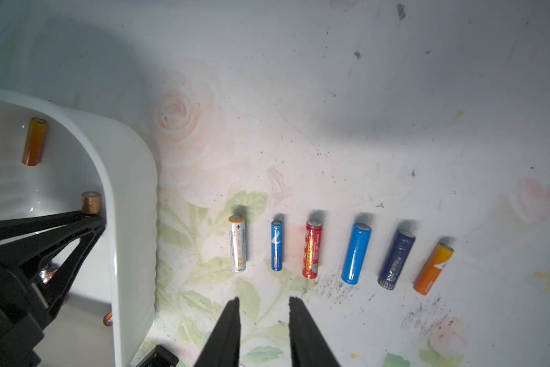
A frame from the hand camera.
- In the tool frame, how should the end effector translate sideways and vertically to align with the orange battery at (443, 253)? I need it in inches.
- Move 5.7 inches right and 1.1 inches down.
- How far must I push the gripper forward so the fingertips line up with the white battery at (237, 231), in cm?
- Approximately 8.3 centimeters.
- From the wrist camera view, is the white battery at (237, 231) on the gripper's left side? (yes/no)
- yes
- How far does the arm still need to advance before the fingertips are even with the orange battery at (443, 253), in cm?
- Roughly 6.4 centimeters ahead of the tips.
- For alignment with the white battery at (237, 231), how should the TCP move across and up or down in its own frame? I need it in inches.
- The gripper should go 0.8 inches left and 0.9 inches down.
